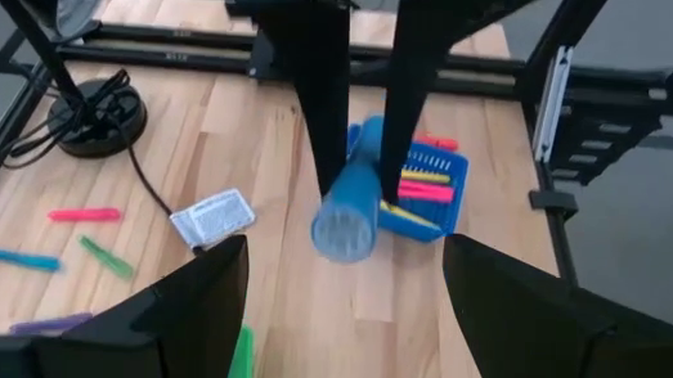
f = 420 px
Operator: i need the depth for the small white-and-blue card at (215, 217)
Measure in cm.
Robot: I'd estimate 50.5 cm.
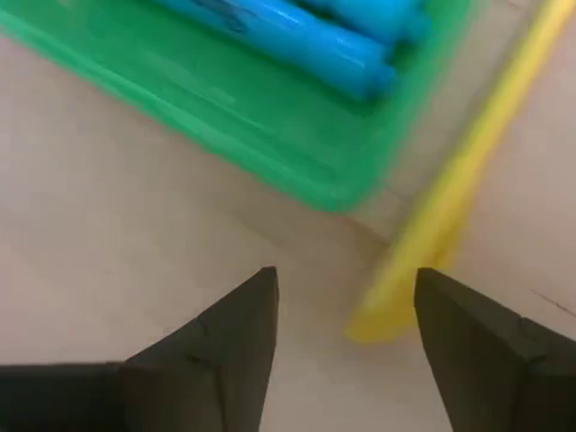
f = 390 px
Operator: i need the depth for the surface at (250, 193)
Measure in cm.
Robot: I'd estimate 13.8 cm.
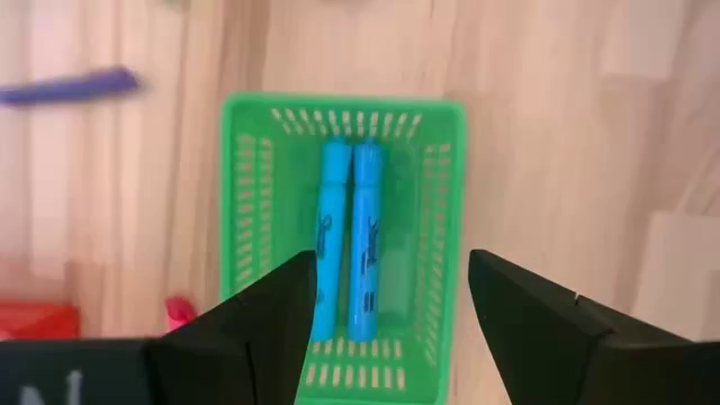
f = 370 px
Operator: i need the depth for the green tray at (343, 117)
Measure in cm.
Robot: I'd estimate 18.5 cm.
